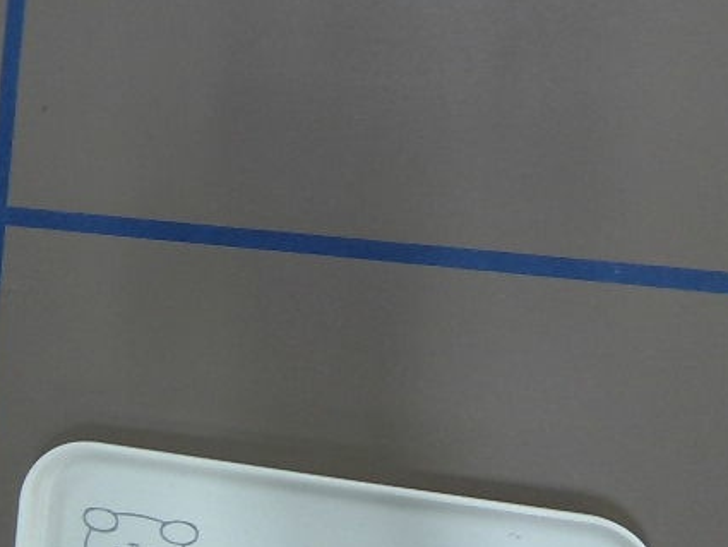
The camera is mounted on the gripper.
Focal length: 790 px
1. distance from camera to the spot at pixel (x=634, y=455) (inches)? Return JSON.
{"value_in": 14.9}
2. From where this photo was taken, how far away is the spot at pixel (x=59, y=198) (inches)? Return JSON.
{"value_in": 15.6}
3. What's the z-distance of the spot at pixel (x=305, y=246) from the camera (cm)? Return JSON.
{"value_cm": 38.9}
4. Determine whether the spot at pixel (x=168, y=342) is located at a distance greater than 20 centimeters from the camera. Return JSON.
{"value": true}
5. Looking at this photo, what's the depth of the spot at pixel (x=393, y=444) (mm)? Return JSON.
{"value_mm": 385}
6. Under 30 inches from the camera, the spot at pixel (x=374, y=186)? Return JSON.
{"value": true}
